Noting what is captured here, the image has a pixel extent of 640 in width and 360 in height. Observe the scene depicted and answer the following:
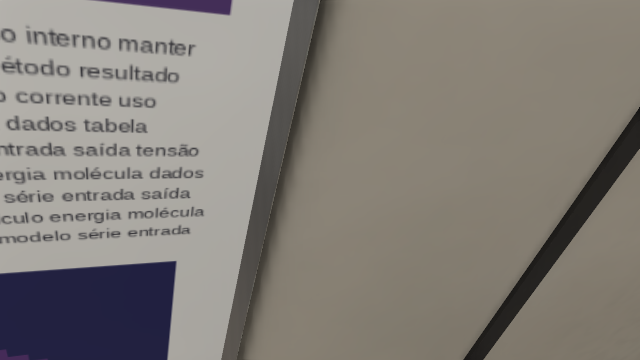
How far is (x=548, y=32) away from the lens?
0.899 ft

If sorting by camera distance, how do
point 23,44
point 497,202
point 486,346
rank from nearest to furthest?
point 23,44
point 497,202
point 486,346

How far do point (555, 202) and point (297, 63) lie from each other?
255 mm

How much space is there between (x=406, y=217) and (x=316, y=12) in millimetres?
170

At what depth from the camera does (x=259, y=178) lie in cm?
25.9

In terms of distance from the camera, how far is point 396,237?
0.350 metres

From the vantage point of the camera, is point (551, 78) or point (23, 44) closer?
point (23, 44)

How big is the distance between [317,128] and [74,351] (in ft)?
0.645

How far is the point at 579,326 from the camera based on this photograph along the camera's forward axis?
0.553 m

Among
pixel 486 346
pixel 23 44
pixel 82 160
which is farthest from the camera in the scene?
pixel 486 346

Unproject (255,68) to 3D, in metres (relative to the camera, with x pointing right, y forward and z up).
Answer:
(-0.028, 0.218, 0.048)

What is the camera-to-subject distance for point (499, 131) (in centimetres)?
31.3

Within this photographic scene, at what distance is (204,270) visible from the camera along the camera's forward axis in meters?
0.290

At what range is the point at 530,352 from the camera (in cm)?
55.8

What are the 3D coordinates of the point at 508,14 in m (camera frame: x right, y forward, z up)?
(0.096, 0.258, 0.084)

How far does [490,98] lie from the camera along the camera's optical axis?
292 mm

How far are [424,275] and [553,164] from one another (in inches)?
4.88

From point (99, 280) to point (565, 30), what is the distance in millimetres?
286

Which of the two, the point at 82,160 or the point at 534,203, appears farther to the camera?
the point at 534,203

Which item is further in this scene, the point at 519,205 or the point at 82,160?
the point at 519,205

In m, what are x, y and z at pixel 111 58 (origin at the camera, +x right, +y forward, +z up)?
(-0.081, 0.197, 0.047)

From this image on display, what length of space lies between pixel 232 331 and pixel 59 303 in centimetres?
11.0

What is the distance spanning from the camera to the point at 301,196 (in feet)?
0.972
